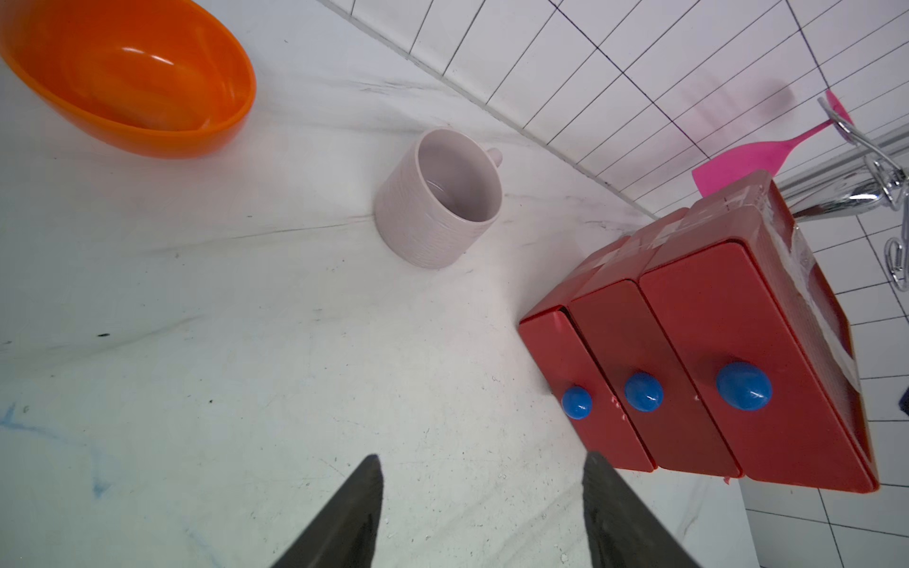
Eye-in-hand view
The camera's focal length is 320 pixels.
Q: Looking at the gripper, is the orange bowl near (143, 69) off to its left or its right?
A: left
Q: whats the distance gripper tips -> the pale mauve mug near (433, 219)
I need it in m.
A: 0.193
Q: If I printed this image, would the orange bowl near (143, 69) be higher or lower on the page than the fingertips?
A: Higher.
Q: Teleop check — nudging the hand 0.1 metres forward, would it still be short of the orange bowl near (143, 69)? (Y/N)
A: Y.
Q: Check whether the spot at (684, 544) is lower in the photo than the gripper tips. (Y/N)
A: Y.
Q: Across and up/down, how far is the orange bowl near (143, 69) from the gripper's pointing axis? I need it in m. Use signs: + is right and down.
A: -0.235, -0.114
